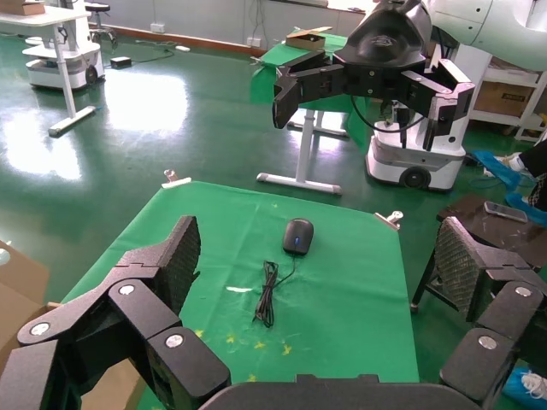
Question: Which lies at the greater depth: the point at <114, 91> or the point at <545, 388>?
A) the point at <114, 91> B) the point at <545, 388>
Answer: A

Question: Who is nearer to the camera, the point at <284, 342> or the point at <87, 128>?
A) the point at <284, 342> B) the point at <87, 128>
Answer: A

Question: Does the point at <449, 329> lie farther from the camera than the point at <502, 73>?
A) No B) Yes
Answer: A

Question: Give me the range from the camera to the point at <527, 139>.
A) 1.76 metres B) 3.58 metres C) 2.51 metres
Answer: B

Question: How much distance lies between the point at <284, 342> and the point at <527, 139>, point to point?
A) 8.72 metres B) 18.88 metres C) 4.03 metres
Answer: C

